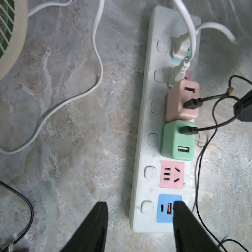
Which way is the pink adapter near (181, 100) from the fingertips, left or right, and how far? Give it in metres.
0.045 metres to the right
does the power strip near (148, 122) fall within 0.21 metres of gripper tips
yes
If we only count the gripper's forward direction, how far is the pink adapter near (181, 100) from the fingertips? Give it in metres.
0.088 metres
